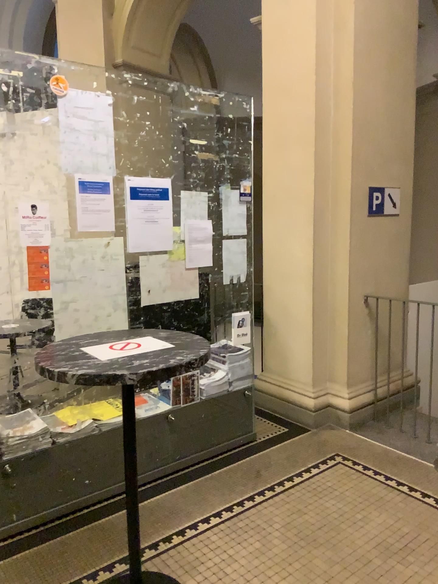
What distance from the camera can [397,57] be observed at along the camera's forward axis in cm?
375

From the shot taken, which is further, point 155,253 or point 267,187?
point 267,187

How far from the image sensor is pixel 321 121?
3.59 meters

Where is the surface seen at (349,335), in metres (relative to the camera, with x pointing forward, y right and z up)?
(3.76, 1.02, -0.39)

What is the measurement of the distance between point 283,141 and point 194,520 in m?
2.67

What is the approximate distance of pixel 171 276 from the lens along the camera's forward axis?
116 inches

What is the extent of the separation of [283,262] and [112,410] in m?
1.79

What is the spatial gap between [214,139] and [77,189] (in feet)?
3.20

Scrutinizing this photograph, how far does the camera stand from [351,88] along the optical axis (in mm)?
3520

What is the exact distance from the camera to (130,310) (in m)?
2.83

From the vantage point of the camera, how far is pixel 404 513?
260cm

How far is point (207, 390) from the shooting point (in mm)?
3268

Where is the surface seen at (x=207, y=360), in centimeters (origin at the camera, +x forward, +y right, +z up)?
(330, -7, -51)

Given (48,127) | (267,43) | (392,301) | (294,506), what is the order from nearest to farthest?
(48,127)
(294,506)
(267,43)
(392,301)

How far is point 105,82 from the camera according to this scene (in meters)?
2.58

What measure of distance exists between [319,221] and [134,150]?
5.33ft

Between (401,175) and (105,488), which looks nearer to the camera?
(105,488)

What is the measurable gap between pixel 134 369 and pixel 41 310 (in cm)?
102

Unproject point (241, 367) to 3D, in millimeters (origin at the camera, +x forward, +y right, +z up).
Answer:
(3445, 169, -582)

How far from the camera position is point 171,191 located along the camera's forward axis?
2887 mm

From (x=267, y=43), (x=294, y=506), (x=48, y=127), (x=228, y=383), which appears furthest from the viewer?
(x=267, y=43)

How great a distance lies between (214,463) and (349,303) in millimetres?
1552
